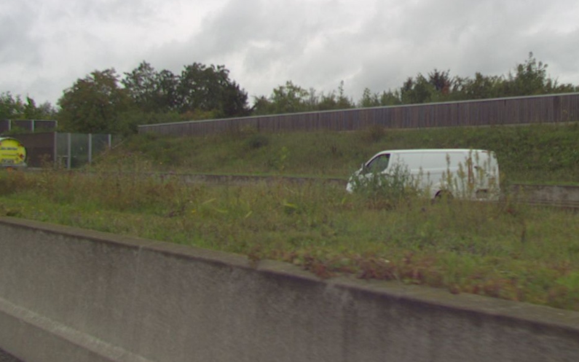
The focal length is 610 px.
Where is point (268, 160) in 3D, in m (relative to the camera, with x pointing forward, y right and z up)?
(42.34, -1.40, 1.39)

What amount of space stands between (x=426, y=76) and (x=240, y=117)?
1926 centimetres

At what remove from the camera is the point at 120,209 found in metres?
7.72

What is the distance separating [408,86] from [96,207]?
3846 centimetres

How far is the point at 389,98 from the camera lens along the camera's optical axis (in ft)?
144

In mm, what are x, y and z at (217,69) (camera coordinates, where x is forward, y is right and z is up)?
(79697, -9169, 13989)

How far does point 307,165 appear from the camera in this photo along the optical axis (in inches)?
1514

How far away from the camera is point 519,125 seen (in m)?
31.6

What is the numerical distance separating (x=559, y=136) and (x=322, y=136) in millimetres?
17388

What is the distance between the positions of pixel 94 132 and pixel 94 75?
657 centimetres

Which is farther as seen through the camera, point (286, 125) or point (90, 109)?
point (90, 109)

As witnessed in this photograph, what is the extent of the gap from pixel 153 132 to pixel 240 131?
1642cm

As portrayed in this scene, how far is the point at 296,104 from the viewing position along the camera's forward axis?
51.1 m

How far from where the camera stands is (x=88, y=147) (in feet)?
205

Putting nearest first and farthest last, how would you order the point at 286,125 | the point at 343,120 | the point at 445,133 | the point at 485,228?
the point at 485,228, the point at 445,133, the point at 343,120, the point at 286,125

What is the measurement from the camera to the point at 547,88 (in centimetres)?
3352

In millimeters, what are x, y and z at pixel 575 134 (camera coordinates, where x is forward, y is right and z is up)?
(28315, 13870, 2186)

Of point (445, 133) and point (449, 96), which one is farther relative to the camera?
point (449, 96)

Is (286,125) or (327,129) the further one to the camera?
(286,125)

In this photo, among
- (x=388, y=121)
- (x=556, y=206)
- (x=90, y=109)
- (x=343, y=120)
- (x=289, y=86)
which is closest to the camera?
(x=556, y=206)

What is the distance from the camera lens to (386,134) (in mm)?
38041

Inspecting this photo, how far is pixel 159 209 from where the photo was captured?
7.27 m

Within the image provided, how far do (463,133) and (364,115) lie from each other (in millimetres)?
8836
